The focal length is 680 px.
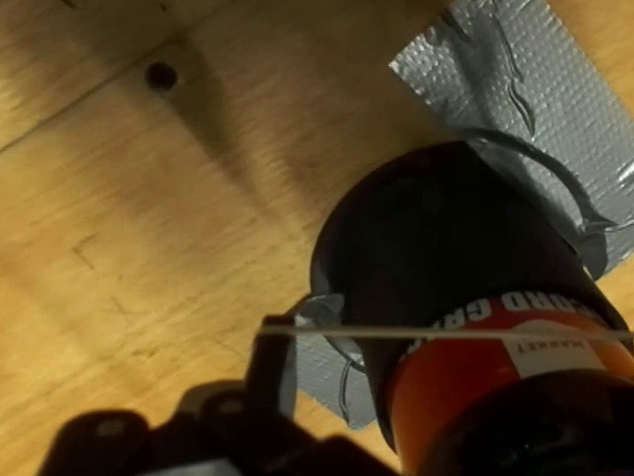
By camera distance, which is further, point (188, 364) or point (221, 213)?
point (188, 364)

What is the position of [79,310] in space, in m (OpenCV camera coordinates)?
(-0.087, 0.027, 0.252)

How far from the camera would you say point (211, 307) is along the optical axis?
0.847ft

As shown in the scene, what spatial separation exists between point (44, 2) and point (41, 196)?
0.06 metres

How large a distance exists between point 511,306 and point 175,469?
0.10 metres

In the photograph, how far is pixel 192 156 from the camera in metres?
0.23

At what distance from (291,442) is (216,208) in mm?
144

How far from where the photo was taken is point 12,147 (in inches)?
8.57

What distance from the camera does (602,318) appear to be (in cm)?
18.0

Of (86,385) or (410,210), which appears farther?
(86,385)

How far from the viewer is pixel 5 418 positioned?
276 mm

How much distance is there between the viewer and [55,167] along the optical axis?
8.76 inches

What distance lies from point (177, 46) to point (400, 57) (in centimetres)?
6.9

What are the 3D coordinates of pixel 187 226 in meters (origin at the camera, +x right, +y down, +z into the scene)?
(-0.045, -0.004, 0.239)

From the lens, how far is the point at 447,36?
0.21m

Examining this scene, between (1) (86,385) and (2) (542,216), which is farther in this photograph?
(1) (86,385)

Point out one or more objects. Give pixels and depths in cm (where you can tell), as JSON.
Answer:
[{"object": "cup", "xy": [463, 375], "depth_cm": 16.1}, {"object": "thin pale elastic band", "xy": [355, 332]}]

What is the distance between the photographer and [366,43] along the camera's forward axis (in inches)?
8.33
